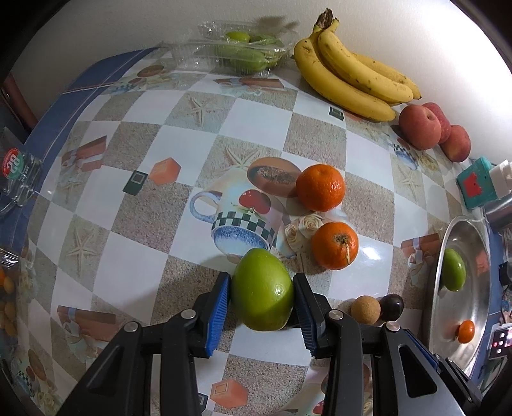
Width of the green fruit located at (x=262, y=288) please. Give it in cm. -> about 3.7 cm
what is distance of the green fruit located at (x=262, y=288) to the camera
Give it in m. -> about 0.105 m
